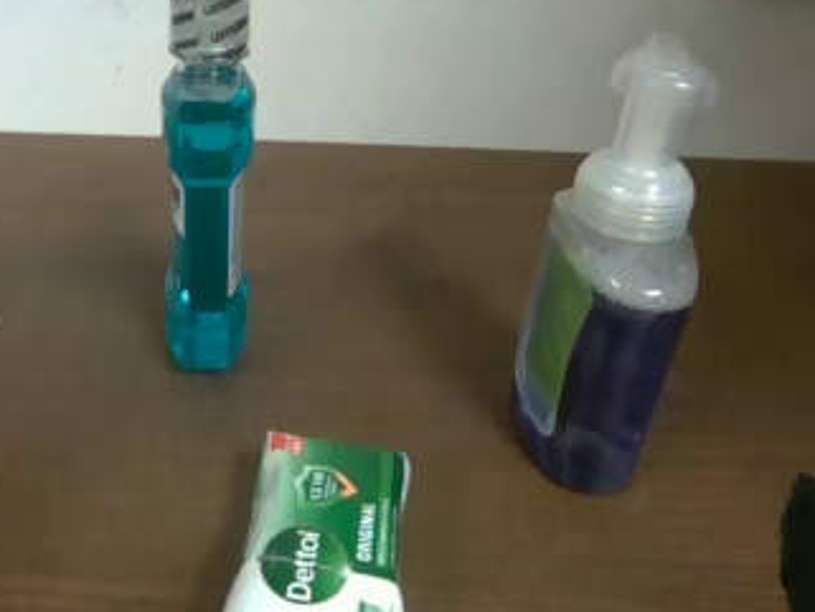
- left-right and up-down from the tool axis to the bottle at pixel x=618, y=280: 105 millimetres right, 66 millimetres down.
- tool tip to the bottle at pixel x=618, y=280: 227 millimetres.
